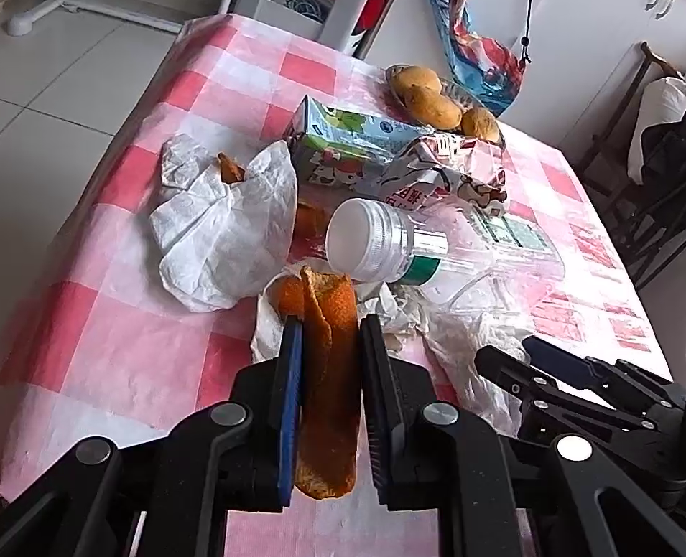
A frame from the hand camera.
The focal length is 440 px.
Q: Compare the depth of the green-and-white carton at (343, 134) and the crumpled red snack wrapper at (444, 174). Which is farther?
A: It would be the green-and-white carton.
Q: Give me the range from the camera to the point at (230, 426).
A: Roughly 0.077 m from the viewpoint.
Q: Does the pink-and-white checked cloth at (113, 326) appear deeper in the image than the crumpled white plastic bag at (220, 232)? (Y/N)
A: N.
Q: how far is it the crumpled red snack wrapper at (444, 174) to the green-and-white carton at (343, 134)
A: 0.093 m or so.
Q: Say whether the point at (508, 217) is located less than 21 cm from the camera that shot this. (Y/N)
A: N.
